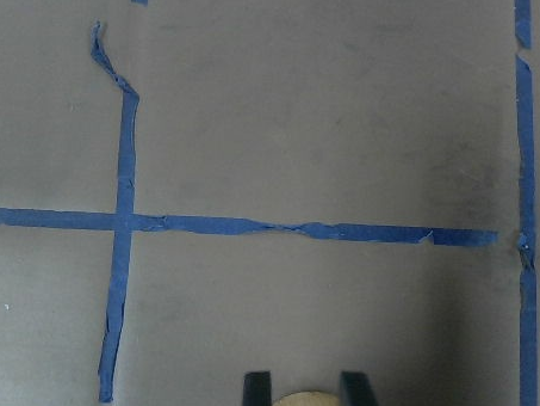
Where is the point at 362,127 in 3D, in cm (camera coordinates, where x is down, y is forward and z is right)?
(-4.5, 32.8, 5.5)

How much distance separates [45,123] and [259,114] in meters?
0.126

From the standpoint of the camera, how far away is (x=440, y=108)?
33.0cm

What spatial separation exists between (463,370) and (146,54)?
26.1 centimetres

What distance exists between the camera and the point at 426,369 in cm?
31.1

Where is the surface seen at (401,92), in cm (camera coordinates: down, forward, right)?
(-6.6, 33.1, 7.9)

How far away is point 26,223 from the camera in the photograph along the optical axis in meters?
0.317

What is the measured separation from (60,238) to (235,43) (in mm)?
154

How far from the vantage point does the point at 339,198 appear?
0.322 m

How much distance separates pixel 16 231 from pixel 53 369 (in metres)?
0.081

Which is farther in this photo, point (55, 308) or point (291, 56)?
point (291, 56)

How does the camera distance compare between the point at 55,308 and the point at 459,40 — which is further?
the point at 459,40

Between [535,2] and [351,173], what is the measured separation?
0.158m

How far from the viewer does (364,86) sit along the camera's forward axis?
331 mm

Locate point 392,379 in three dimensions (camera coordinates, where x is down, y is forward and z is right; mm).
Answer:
(99, 310, 69)

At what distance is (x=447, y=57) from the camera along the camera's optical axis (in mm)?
334

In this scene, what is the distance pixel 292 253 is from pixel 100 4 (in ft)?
0.622

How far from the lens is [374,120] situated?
32.8cm

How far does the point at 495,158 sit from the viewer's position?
1.073 feet

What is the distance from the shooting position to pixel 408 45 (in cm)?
33.4
